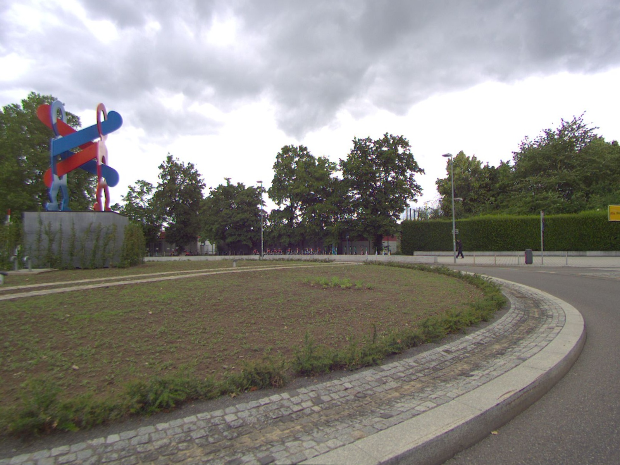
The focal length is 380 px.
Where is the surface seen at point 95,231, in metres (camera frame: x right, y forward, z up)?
(-8.88, 15.51, 0.02)

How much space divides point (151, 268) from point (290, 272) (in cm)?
539

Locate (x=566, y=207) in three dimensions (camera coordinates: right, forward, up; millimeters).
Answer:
(26991, 40954, 2555)

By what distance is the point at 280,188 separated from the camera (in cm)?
5196

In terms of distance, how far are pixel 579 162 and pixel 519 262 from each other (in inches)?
874

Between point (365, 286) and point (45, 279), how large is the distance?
28.8 feet

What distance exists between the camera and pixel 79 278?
35.1ft

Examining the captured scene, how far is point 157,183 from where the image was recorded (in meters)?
62.3

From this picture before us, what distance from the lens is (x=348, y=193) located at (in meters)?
46.3

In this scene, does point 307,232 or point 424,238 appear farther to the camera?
point 307,232

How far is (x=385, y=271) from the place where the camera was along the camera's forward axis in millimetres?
16617

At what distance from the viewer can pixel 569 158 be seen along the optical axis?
1686 inches

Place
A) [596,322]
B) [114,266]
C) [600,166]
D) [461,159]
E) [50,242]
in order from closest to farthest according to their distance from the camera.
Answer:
[596,322], [114,266], [50,242], [600,166], [461,159]

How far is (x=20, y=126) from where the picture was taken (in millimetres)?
47011

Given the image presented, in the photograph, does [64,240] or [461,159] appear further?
[461,159]

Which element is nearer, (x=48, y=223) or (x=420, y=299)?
(x=420, y=299)

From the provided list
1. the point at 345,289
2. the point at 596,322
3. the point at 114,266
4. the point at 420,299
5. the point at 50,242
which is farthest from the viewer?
the point at 50,242

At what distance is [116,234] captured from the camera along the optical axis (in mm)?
16003

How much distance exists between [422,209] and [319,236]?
16.2 meters

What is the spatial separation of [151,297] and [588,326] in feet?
27.4

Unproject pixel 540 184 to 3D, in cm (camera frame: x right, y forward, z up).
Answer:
(2606, 4398, 521)

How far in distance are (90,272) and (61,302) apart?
250 inches

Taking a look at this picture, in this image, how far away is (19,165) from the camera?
43.9 metres
